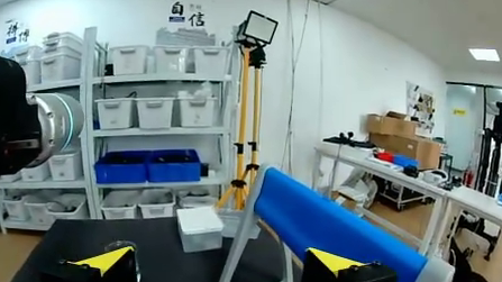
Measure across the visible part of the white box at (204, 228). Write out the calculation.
True size ≈ 10.6 cm
Endpoints: (180, 231), (222, 226)
Apparent size = √((222 - 180)² + (231 - 226)²) = 42 px
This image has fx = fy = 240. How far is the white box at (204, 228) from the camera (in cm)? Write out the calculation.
Distance = focal length × true size / apparent size = 240 × 10.6 / 42 = 60.6 cm
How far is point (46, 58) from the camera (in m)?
1.38
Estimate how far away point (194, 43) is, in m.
2.12
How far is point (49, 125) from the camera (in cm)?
22.8
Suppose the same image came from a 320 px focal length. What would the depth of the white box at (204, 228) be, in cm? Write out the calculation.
Distance = focal length × true size / apparent size = 320 × 10.6 / 42 = 80.8 cm
